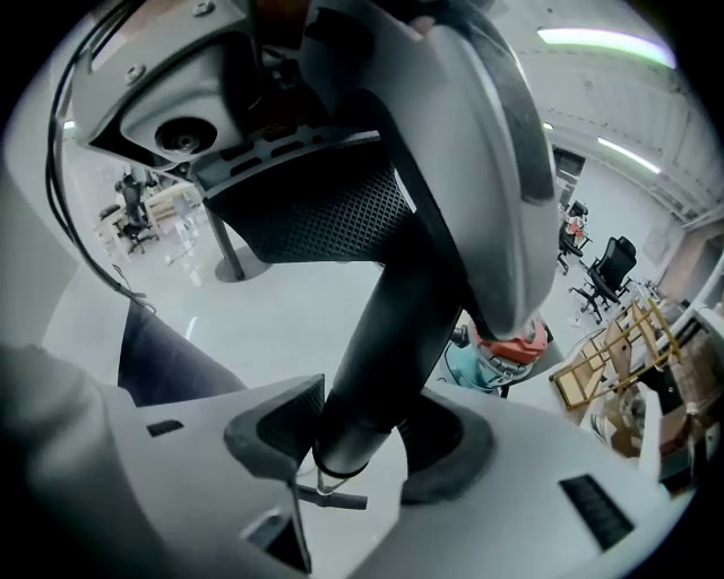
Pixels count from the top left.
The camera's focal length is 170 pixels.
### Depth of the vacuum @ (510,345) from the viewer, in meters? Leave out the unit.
0.448

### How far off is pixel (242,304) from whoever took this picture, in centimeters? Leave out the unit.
96.6

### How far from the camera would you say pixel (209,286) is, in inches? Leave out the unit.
41.1

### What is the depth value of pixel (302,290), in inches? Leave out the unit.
43.3

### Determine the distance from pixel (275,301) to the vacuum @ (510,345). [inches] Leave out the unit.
46.6

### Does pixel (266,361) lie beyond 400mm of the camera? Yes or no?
yes

